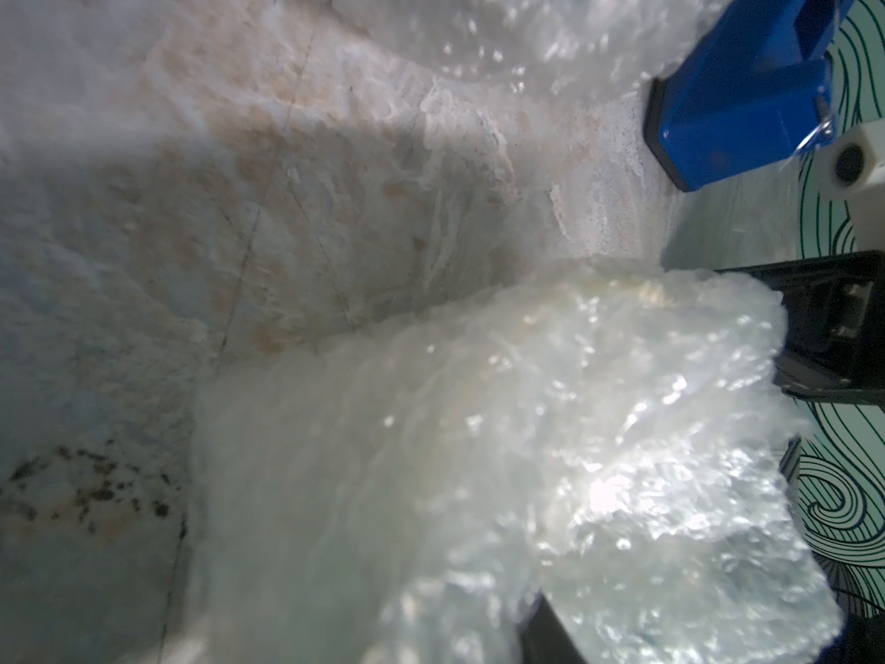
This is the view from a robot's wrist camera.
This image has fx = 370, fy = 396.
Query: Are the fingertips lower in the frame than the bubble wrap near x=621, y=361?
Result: Yes.
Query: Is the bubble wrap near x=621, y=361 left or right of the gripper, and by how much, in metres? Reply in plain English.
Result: The left/right displacement of the bubble wrap near x=621, y=361 relative to the tool tip is 0.042 m right.
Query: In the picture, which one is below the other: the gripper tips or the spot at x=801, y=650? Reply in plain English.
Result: The spot at x=801, y=650 appears below the gripper tips in the picture.
